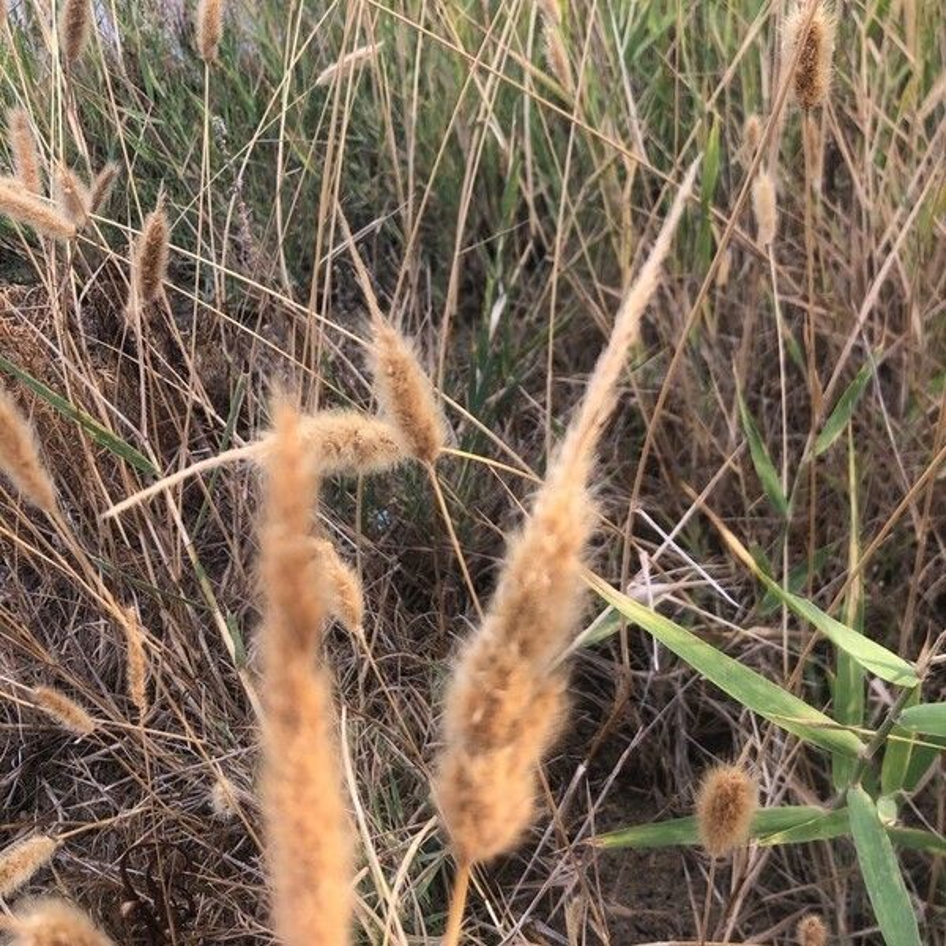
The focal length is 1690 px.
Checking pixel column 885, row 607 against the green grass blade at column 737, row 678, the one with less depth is the green grass blade at column 737, row 678.
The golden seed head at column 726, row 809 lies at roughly 0.483 m from the camera.
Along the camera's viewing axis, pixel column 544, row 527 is 0.334 m out.
